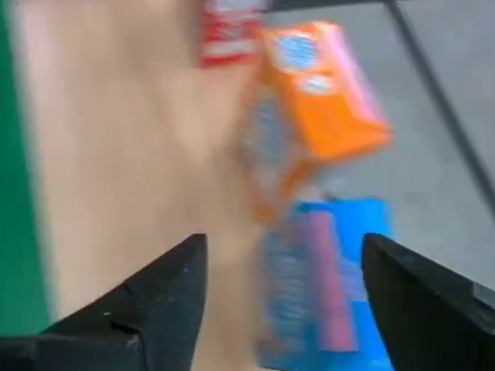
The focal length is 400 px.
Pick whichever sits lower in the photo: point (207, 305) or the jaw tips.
Point (207, 305)
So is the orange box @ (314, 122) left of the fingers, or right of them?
Right
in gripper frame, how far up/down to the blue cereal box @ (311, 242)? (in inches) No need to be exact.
Down by 1 in
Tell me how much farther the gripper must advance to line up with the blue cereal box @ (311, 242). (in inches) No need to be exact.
2 in
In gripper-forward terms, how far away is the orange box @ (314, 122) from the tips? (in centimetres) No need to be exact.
9 cm
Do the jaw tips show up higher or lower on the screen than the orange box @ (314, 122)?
Lower
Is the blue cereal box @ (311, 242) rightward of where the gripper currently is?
Yes
